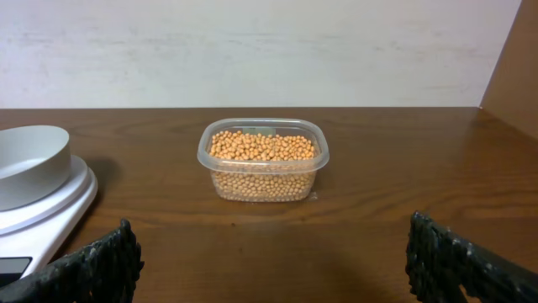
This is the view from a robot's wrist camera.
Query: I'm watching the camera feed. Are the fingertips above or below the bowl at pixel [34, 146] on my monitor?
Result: below
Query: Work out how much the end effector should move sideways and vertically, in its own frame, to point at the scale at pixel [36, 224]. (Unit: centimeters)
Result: 24 centimeters to the left, 11 centimeters down
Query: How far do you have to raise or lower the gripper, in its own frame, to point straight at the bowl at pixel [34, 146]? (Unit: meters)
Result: 0.06 meters down
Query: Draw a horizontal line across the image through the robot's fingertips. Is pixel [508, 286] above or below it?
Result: below
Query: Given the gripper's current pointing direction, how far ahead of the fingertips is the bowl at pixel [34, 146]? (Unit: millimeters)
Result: approx. 223 millimeters
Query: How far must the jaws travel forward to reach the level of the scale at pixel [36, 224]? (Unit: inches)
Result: approx. 6 inches
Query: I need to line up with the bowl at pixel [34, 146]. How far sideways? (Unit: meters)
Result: 0.28 meters to the left
